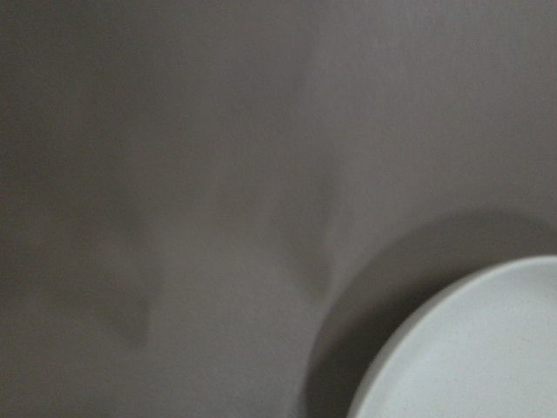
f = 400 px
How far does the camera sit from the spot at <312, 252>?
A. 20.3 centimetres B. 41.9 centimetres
A

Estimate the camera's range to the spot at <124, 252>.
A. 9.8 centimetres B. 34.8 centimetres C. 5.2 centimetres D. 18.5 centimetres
D

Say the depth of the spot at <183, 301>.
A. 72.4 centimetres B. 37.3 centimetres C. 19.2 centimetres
C

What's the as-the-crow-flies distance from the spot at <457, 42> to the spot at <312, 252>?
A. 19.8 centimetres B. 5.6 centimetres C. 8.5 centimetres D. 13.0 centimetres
D

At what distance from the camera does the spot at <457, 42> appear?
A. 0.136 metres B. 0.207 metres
B

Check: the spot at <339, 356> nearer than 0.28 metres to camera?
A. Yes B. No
A

